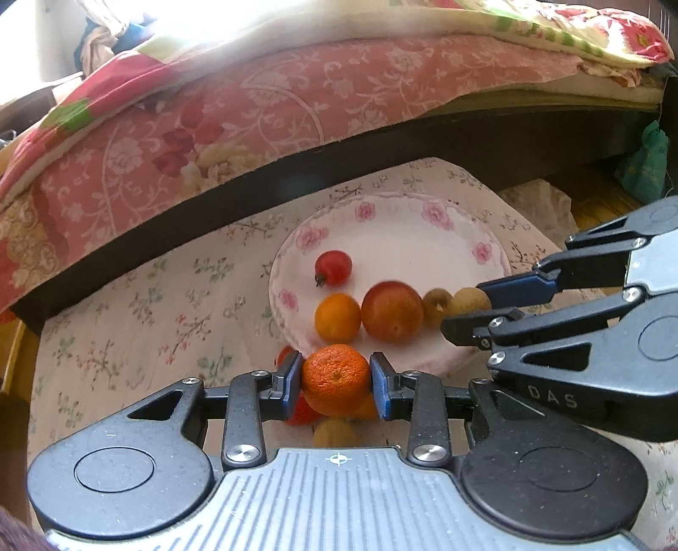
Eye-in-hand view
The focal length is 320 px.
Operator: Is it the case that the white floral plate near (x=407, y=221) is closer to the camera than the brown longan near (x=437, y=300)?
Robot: no
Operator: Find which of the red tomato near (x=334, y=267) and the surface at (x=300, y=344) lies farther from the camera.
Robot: the red tomato near (x=334, y=267)
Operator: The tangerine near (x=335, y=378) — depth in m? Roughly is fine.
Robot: 0.13 meters
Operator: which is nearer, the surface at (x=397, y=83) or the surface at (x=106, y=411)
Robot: the surface at (x=106, y=411)
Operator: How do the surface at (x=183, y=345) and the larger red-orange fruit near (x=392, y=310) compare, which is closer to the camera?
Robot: the larger red-orange fruit near (x=392, y=310)
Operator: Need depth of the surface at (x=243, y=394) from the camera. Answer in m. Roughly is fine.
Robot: 0.09 meters
